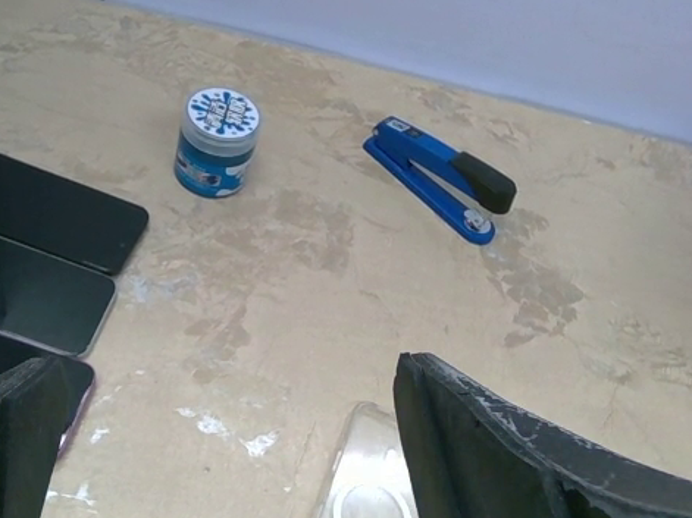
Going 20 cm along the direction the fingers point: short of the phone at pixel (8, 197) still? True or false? True
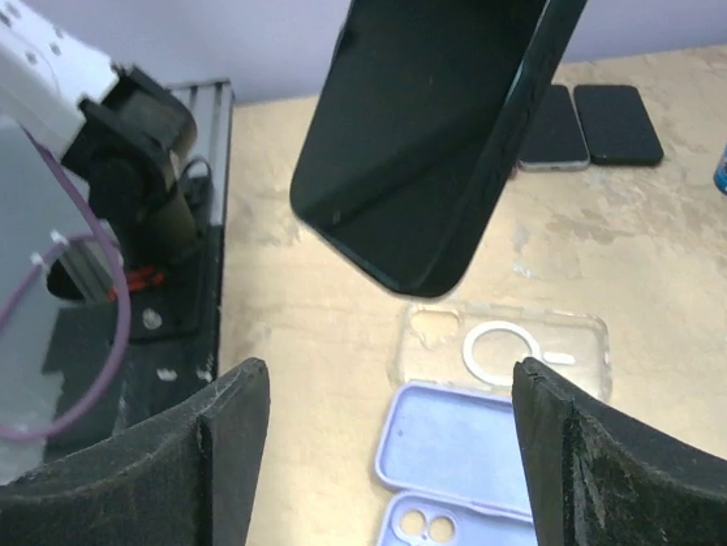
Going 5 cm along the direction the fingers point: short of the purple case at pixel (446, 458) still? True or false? True
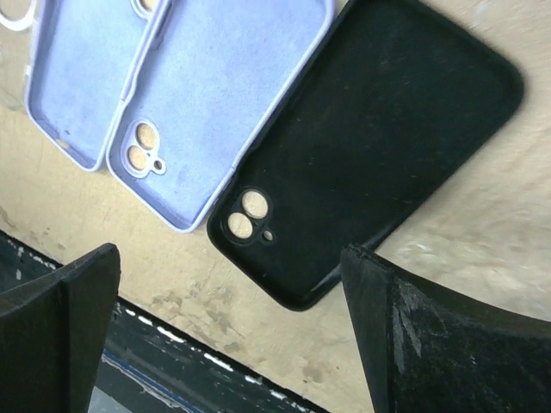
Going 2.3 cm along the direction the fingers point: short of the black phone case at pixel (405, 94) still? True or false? True
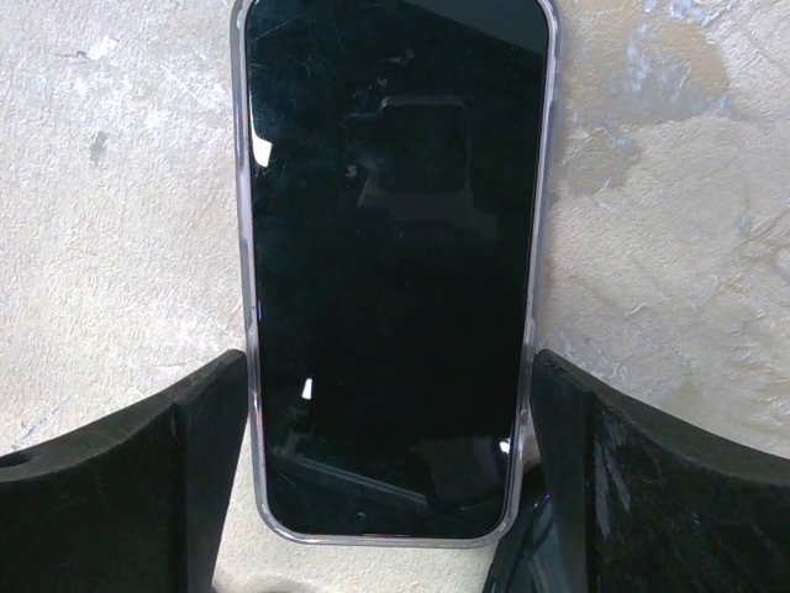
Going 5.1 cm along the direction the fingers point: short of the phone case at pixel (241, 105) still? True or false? False
